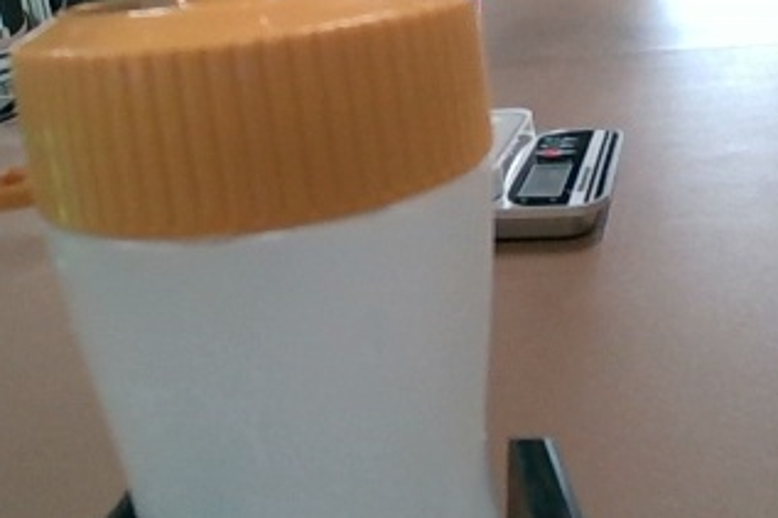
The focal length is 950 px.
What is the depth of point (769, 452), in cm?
27.5
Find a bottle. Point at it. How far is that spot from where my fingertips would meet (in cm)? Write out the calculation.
Where the fingertips would meet: pixel (365, 485), depth ≈ 16.4 cm
Bottle: pixel (261, 185), depth ≈ 9.1 cm
Ahead = object depth - fingertip depth = 9.1 - 16.4 = -7.3 cm
Right of the fingertips ≈ -0.5 cm
Down from the fingertips ≈ -5.5 cm
Distance = √(ahead² + right² + down²) = √((-7.3)² + (-0.5)² + (-5.5)²) = 9.2 cm
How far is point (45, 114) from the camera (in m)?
0.095
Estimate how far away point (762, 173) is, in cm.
52.3
